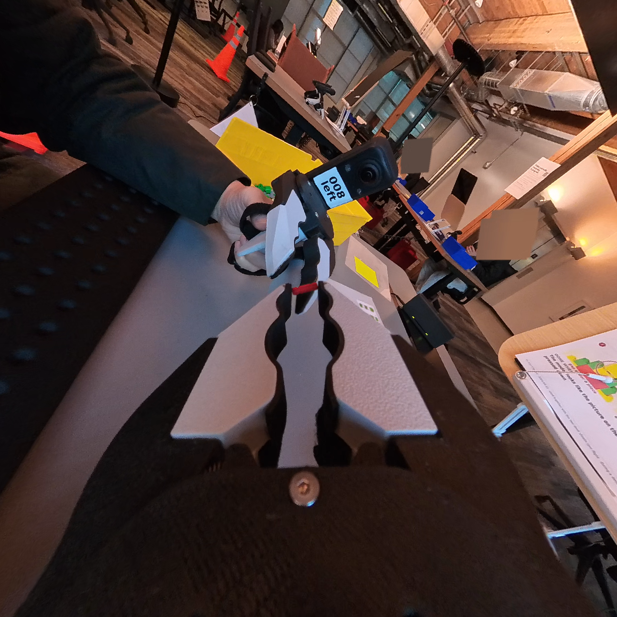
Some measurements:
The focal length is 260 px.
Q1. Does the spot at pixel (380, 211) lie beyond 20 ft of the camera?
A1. No

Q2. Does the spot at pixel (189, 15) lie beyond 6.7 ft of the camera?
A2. Yes

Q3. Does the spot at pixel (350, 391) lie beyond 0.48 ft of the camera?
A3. No

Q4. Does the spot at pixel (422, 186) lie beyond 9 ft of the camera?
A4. Yes

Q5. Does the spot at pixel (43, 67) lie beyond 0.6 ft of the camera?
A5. Yes

